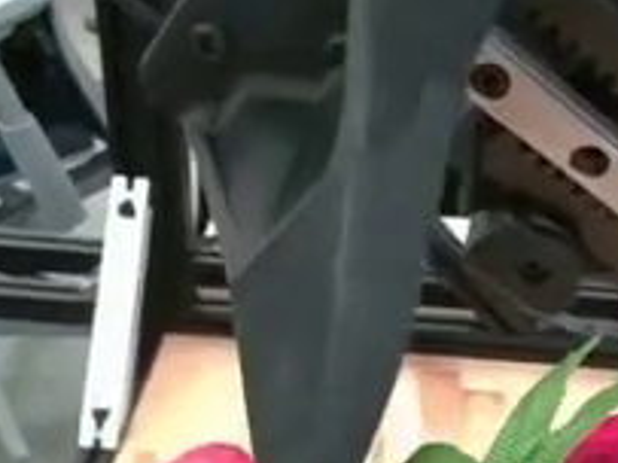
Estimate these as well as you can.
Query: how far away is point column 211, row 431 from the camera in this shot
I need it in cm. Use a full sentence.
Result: From where the picture was taken, point column 211, row 431 is about 56.5 cm away.
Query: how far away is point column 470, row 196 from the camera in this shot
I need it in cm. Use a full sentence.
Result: From where the picture was taken, point column 470, row 196 is about 18.3 cm away.
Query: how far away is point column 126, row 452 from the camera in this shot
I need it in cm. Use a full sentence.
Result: From where the picture was taken, point column 126, row 452 is about 55.0 cm away.
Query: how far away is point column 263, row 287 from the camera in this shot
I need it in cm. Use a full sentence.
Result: From where the picture was taken, point column 263, row 287 is about 11.8 cm away.
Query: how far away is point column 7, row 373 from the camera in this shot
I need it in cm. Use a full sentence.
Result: From where the picture was taken, point column 7, row 373 is about 190.6 cm away.
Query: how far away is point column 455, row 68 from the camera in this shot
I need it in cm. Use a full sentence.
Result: From where the picture was taken, point column 455, row 68 is about 12.0 cm away.
